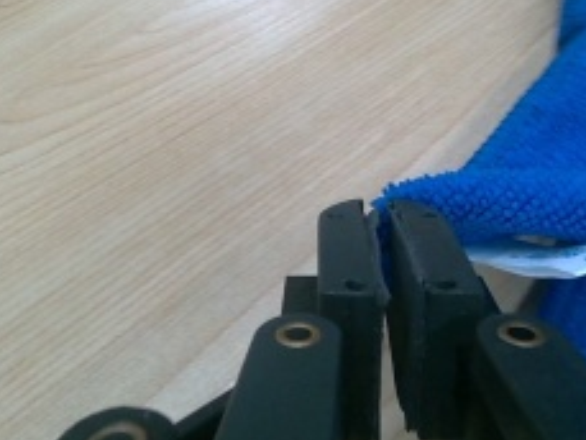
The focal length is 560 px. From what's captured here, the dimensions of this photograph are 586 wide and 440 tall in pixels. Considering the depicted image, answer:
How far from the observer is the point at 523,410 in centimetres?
5.6

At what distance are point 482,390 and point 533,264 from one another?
0.134 ft

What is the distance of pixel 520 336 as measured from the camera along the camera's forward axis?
0.229 feet

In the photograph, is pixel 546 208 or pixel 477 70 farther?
pixel 477 70

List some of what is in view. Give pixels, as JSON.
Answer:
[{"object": "small white tag", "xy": [561, 259]}]

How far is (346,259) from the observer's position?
86 mm

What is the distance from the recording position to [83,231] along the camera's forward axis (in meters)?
0.15

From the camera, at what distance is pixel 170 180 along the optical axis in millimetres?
159

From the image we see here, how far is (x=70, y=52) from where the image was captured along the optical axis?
188mm

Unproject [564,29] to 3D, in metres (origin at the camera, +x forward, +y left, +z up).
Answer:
(0.172, -0.087, 0.061)

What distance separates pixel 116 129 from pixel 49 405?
8.1cm

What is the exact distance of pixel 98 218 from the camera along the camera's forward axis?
0.511 feet

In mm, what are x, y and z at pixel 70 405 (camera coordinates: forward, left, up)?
(131, 51, -43)

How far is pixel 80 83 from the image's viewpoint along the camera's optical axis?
181 mm

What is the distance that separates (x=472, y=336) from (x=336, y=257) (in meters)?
0.02

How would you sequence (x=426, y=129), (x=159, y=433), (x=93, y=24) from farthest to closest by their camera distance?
(x=93, y=24)
(x=426, y=129)
(x=159, y=433)

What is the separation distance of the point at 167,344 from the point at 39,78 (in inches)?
4.10

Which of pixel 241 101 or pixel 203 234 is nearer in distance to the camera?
pixel 203 234
